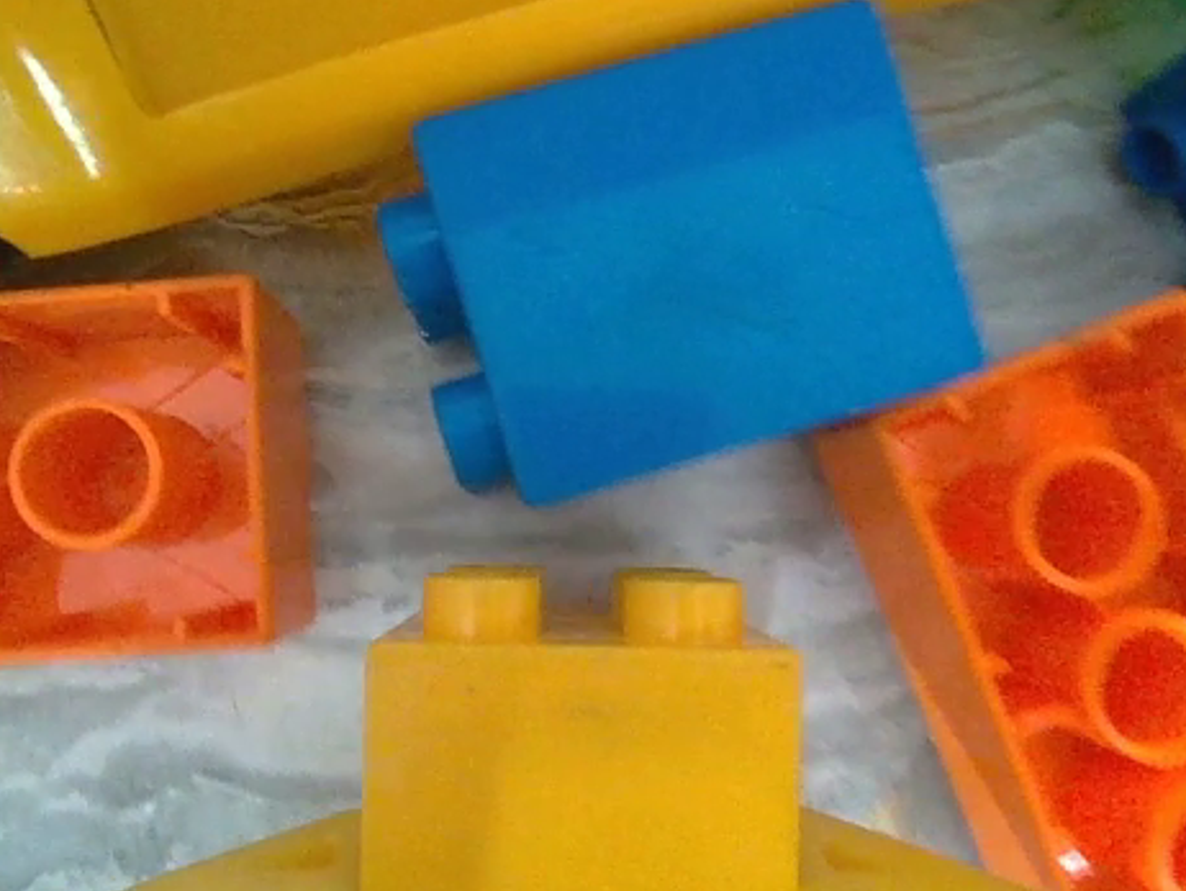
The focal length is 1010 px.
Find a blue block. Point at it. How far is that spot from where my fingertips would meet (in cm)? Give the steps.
Where the fingertips would meet: at (573, 871), depth: about 9.3 cm
Blue block: at (686, 252), depth: about 7.8 cm
Forward = object depth - fingertip depth = 7.8 - 9.3 = -1.5 cm
Right of the fingertips: about 0.9 cm
Down from the fingertips: about -5.4 cm
Total distance = sqrt(forward^2 + right^2 + down^2) = sqrt((-1.5)^2 + 0.9^2 + (-5.4)^2) = 5.7 cm
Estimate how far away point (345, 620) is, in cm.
10.7
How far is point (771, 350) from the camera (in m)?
0.078
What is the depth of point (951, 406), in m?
0.090
